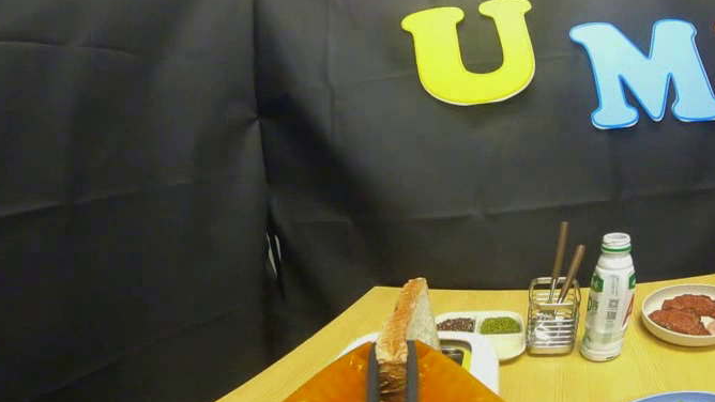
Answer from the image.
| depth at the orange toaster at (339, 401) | 9.4 cm. |
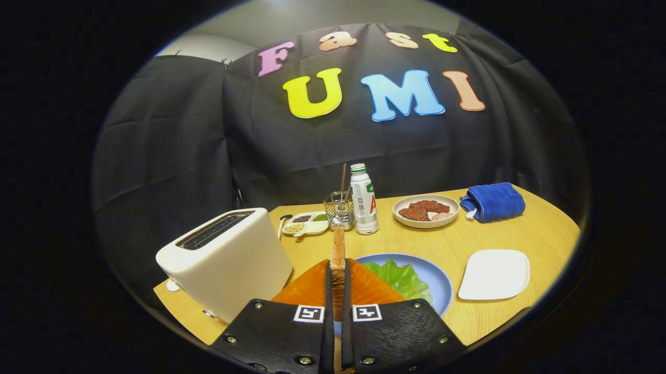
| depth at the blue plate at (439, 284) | 19.3 cm. |
